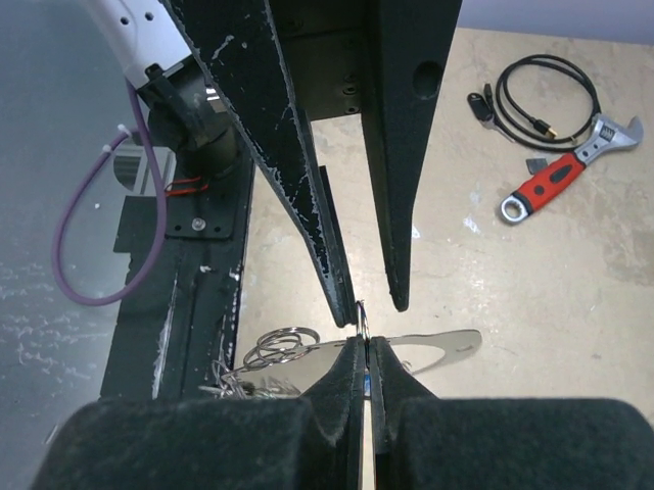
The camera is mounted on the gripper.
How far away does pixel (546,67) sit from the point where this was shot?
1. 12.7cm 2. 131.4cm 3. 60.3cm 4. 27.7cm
3
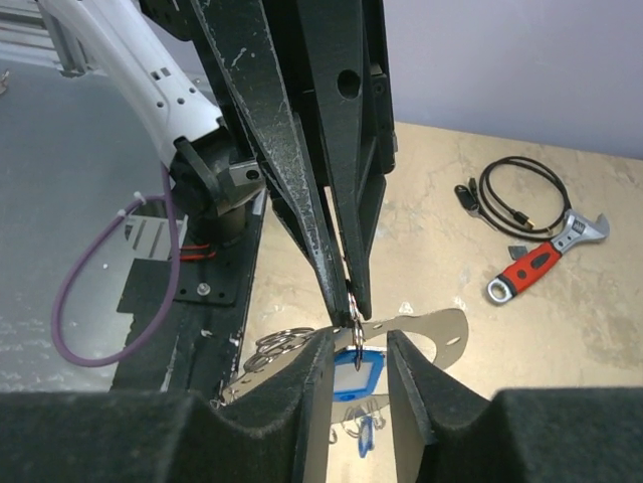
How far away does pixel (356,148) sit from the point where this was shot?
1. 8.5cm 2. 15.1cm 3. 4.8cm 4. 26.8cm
2
